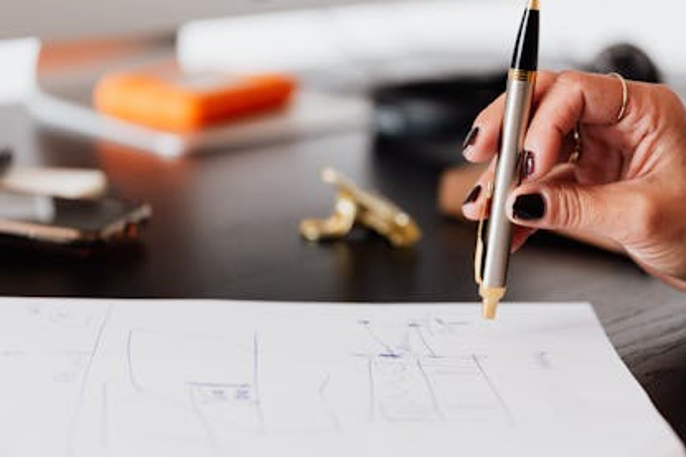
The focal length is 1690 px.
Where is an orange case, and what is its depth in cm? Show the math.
Location: (188, 98)
Endpoints: (94, 99), (291, 94)
Size in pixels = sqrt((291 - 94)**2 + (99 - 94)**2) = 197 px
True size ~ 12.0 cm
Depth = focal length * true size / size in pixels = 1690 * 12.0 / 197 = 102.9 cm
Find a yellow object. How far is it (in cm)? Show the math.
Location: (360, 215)
Endpoints: (300, 221), (419, 230)
Size in pixels = sqrt((419 - 300)**2 + (230 - 221)**2) = 119 px
True size ~ 5.9 cm
Depth = focal length * true size / size in pixels = 1690 * 5.9 / 119 = 83.8 cm
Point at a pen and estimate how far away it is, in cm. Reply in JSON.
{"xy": [508, 165], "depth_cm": 71.1}
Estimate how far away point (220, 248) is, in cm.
82.4
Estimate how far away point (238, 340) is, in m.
0.69
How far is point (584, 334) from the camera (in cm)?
71.5
